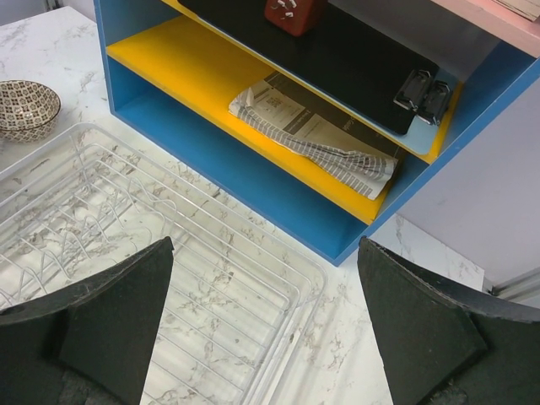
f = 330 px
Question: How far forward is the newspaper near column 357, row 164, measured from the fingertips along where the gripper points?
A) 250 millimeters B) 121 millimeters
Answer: A

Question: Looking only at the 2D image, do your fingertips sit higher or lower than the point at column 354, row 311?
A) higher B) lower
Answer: A

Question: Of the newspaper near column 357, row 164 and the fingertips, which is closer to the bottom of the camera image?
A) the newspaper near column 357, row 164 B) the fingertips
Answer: B

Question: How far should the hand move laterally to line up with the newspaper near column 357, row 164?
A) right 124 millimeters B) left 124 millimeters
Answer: A

